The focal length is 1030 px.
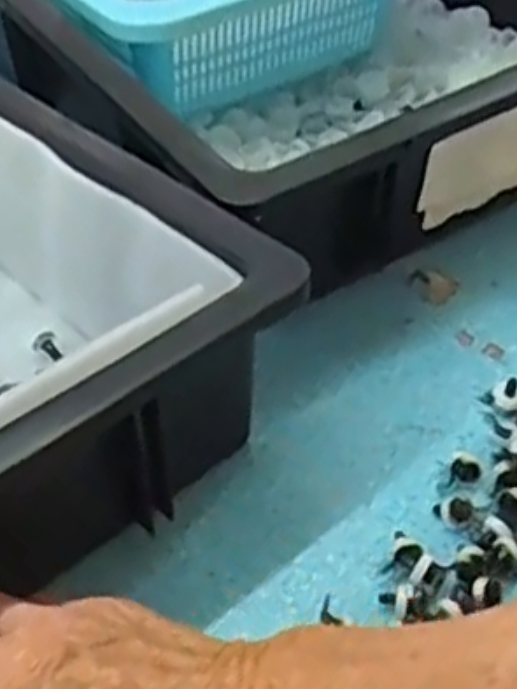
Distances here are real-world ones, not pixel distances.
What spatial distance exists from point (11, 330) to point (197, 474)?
0.391 ft

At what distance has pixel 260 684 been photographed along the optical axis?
28.3 centimetres

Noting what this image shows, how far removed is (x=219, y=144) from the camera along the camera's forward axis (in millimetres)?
564

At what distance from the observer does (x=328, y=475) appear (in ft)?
1.41

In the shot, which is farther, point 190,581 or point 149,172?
point 149,172

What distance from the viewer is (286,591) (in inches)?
15.04

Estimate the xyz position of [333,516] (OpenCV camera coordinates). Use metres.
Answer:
(0.031, 0.070, 0.412)

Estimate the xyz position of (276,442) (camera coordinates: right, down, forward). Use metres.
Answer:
(0.008, 0.043, 0.442)

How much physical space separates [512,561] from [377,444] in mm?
85

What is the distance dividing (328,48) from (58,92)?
6.24 inches

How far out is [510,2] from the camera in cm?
64.1

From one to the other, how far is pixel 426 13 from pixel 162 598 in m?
0.43

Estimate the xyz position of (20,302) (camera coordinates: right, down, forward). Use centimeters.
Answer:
(-11.2, -1.8, 49.7)

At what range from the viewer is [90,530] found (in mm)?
387

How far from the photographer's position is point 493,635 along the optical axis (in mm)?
290

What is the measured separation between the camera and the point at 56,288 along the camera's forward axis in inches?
19.31

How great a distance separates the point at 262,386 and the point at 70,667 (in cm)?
19.7

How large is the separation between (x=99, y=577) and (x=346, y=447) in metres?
0.12

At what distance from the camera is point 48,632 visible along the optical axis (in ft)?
0.99
